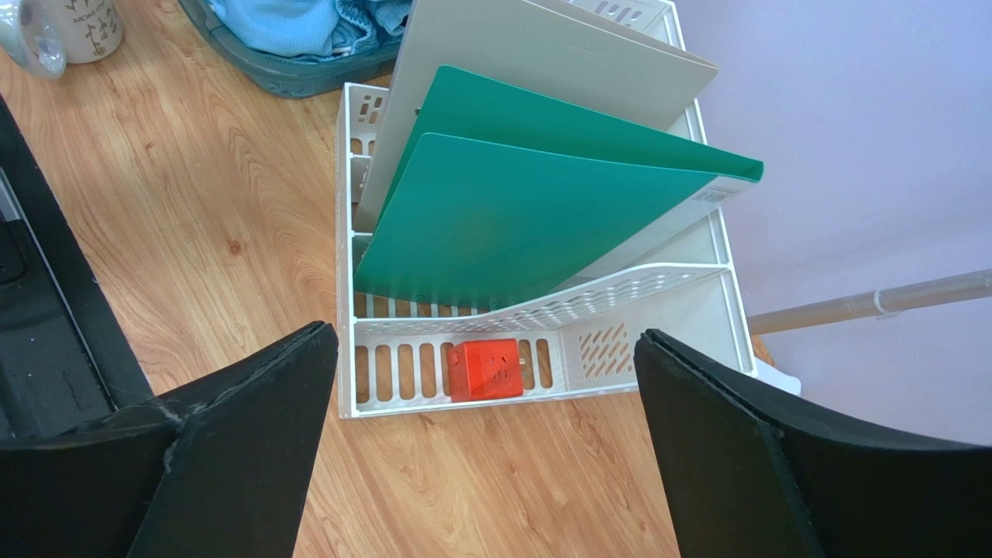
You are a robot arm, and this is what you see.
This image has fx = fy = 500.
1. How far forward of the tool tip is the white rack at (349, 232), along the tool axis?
24.0 centimetres
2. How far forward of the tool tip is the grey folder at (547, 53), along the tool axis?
26.8 centimetres
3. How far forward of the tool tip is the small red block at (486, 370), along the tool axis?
16.4 centimetres
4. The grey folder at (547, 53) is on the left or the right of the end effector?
right
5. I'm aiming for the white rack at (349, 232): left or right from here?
left
